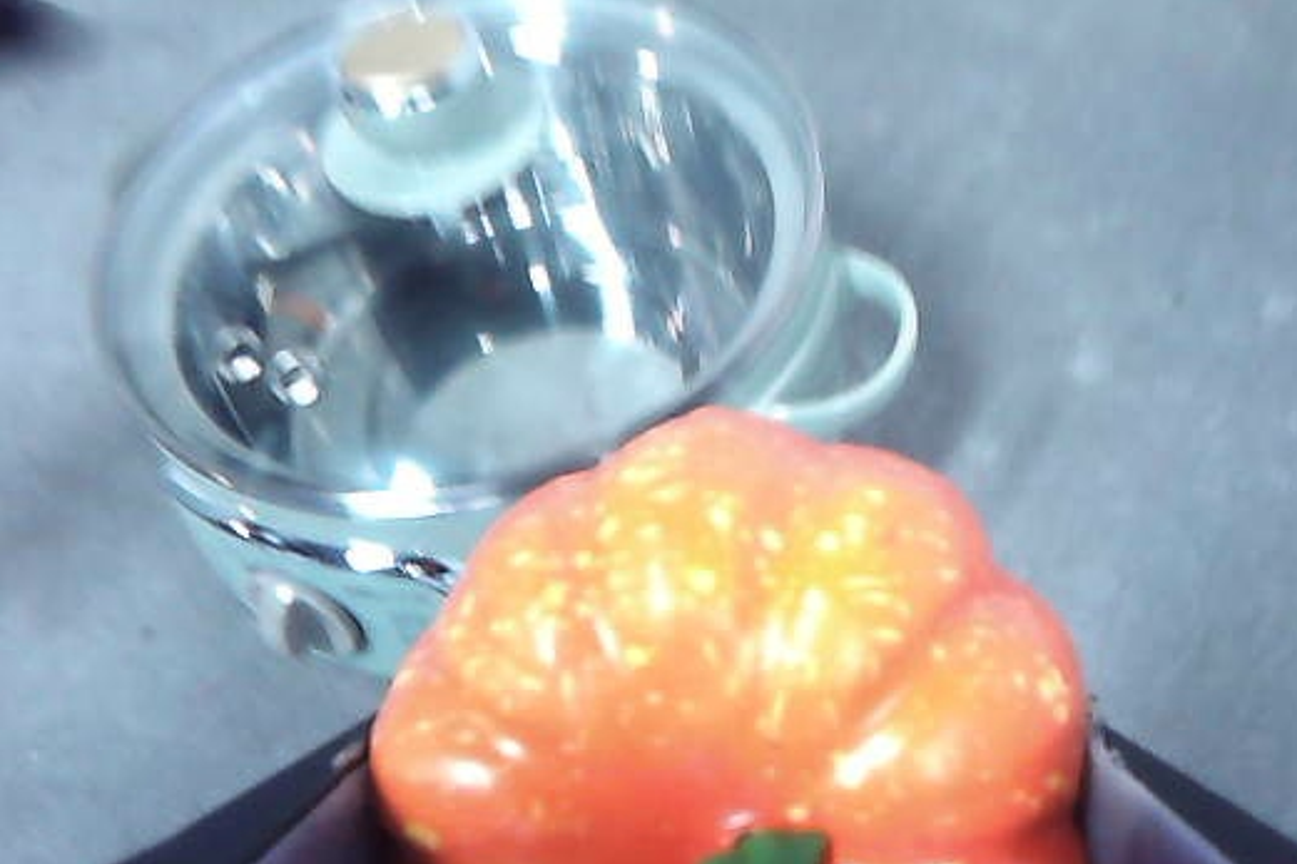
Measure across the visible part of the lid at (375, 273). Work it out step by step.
Physical size ≈ 23.5 cm
Edges: (129, 386), (786, 87)
Size in the image = √((786 − 129)² + (386 − 87)²) = 722 px
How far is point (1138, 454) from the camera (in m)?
0.46
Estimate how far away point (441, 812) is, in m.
0.12
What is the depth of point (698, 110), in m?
0.41
